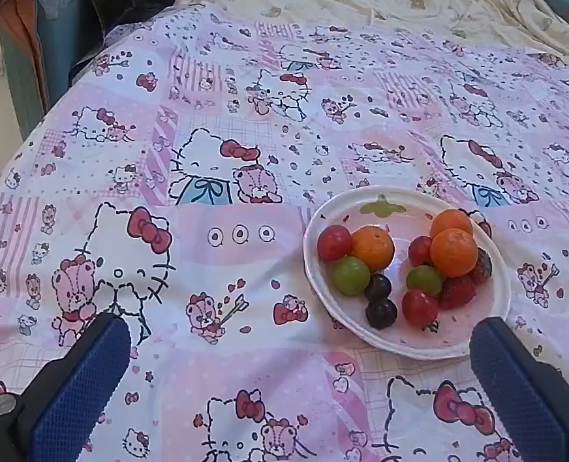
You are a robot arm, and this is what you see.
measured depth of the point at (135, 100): 43.9 cm
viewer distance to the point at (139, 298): 30.2 cm
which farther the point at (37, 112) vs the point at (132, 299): the point at (37, 112)
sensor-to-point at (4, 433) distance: 5.8 cm
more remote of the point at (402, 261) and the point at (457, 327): the point at (402, 261)
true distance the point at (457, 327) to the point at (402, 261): 8.5 cm
